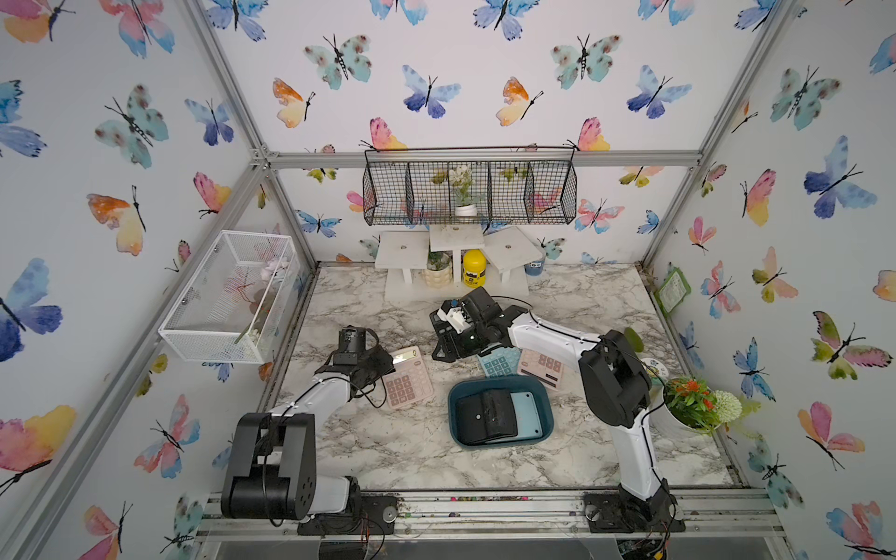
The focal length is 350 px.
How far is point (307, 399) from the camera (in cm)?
53.2
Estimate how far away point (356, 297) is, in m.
1.145
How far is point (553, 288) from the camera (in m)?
1.168
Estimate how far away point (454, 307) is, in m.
0.873
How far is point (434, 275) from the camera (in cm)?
109.8
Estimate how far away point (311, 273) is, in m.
1.267
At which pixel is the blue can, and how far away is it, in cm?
(535, 268), 116.9 cm
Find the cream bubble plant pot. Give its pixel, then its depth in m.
(438, 273), 1.098 m
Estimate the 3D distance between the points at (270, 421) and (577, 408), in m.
0.715
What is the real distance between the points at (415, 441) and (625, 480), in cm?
46.4
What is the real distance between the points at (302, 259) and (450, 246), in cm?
57.4
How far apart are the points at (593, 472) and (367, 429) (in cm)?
54.8
